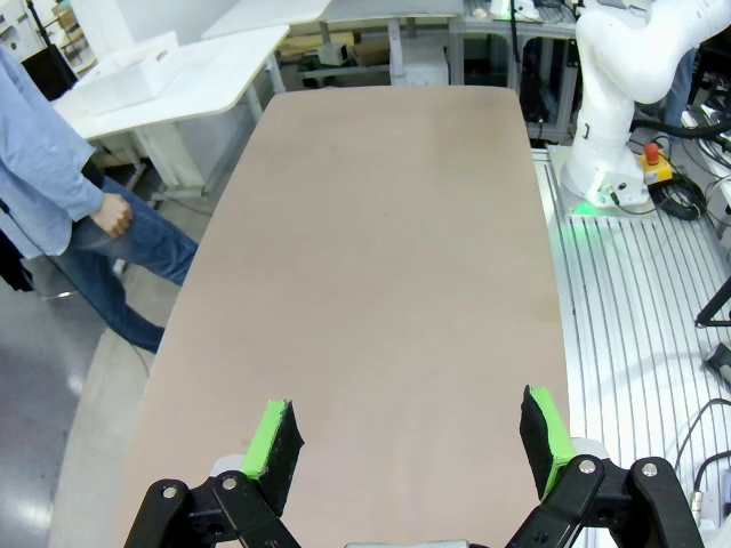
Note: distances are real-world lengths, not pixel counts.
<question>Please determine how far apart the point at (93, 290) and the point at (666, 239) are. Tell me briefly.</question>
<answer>Looks like 153.4 cm.</answer>
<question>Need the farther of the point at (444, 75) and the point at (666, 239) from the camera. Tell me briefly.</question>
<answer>Probably the point at (444, 75).</answer>
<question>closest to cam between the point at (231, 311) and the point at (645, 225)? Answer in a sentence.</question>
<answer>It looks like the point at (231, 311) is nearer.</answer>
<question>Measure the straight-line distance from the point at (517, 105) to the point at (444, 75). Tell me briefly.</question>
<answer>Roughly 131.6 cm in a straight line.</answer>
